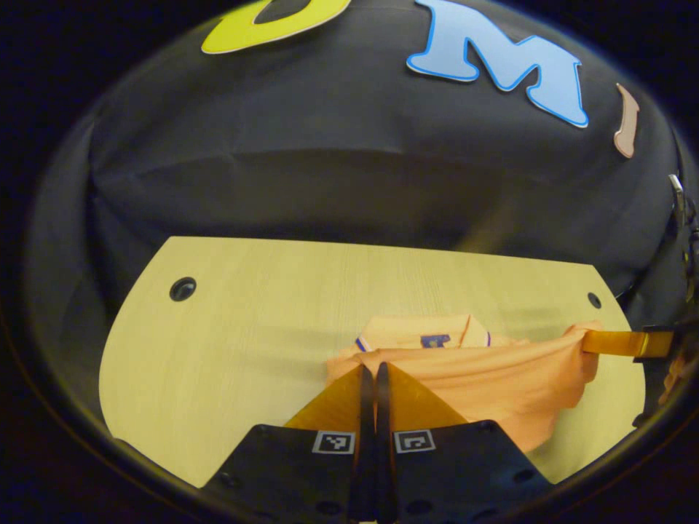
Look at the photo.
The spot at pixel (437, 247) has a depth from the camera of 0.481 m.
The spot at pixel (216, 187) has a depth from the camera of 0.408 m.
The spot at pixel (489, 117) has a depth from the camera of 0.277 m.
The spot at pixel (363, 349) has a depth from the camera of 0.305 m.
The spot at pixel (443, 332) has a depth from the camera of 0.323 m.
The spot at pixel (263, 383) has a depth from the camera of 0.261 m.
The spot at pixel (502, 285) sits 0.407 m from the camera.
